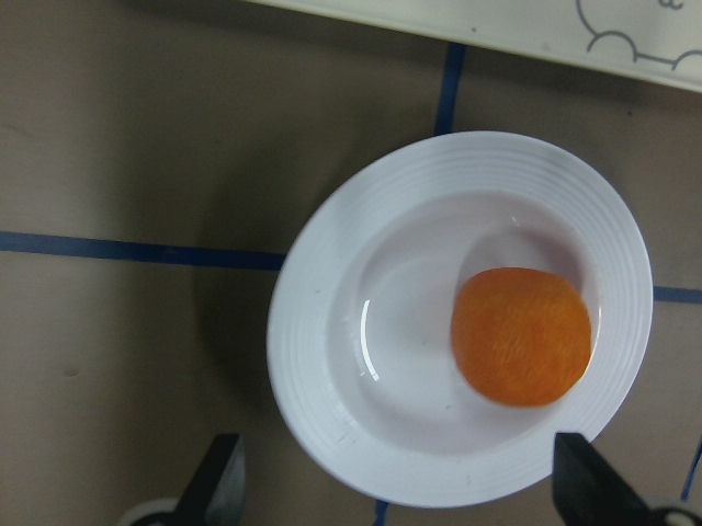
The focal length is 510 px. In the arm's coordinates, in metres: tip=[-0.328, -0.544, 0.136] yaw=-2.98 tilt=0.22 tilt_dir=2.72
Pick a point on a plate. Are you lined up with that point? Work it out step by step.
Plate: at (374, 399)
Going straight down, the gripper lands at: (338, 323)
Gap right in the image ≈ 0.021 m
Gap up in the image ≈ -0.052 m
Image right, in the arm's axes = (cos(yaw), sin(yaw)) = (cos(-2.98), sin(-2.98)) = (-0.987, -0.161)
Image up, in the arm's axes = (-sin(yaw), cos(yaw)) = (0.161, -0.987)
Move = gap right × image right + gap up × image up = 0.021 × (-0.987, -0.161) + (-0.052) × (0.161, -0.987) = (-0.029, 0.048) m
Goal = tip + move = (-0.328, -0.544) + (-0.029, 0.048) = (-0.357, -0.496) m
Distance to move = √((-0.029)² + 0.048²) = 0.056 m
Lined up (within 0.02 m)? 0.056 ≥ 0.02, so no
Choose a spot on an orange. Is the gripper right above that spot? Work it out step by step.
Orange: at (520, 322)
Going straight down, the gripper lands at: (338, 323)
Gap right in the image ≈ 0.082 m
Gap up in the image ≈ 0.009 m
Image right, in the arm's axes = (cos(yaw), sin(yaw)) = (cos(-2.98), sin(-2.98)) = (-0.987, -0.161)
Image up, in the arm's axes = (-sin(yaw), cos(yaw)) = (0.161, -0.987)
Move = gap right × image right + gap up × image up = 0.082 × (-0.987, -0.161) + 0.009 × (0.161, -0.987) = (-0.079, -0.022) m
Goal = tip + move = (-0.328, -0.544) + (-0.079, -0.022) = (-0.407, -0.566) m
Distance to move = √((-0.079)² + (-0.022)²) = 0.082 m
Lined up (within 0.02 m)? 0.082 ≥ 0.02, so no
